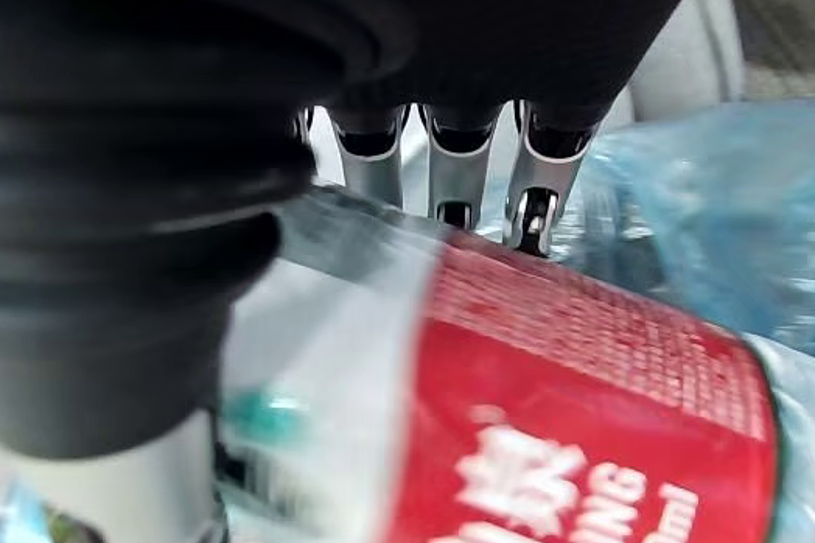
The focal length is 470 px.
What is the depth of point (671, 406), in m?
0.086
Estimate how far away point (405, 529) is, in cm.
7.7
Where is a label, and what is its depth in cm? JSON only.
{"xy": [591, 467], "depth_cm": 8.0}
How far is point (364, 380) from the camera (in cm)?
8.0
